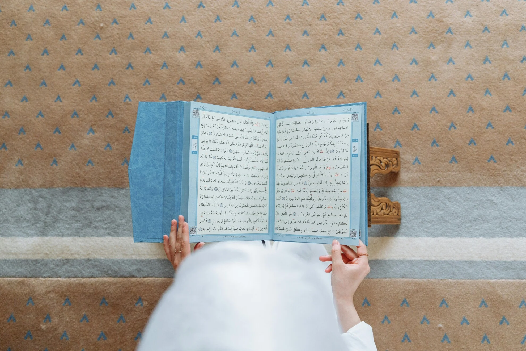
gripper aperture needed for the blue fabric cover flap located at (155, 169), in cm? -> A grasp on the blue fabric cover flap located at (155, 169) requires a jaw opening of about 9.1 cm.
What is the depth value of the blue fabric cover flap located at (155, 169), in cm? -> The depth of the blue fabric cover flap located at (155, 169) is 76.8 cm.
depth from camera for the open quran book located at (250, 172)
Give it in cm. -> Seen from the camera, the open quran book located at (250, 172) lies at a depth of 78.9 cm.
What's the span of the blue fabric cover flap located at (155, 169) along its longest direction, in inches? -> Tip to tip, the blue fabric cover flap located at (155, 169) measures about 9.6 in.
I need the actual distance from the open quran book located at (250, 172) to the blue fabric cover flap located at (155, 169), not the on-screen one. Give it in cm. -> Between the open quran book located at (250, 172) and the blue fabric cover flap located at (155, 169), the distance is 16.9 cm.
